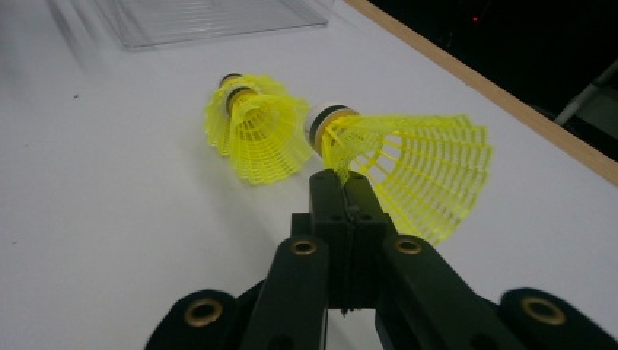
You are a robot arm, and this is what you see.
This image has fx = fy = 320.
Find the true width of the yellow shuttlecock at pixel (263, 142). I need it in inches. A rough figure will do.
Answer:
3 in.
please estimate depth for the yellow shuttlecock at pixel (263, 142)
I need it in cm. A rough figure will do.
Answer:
24 cm.
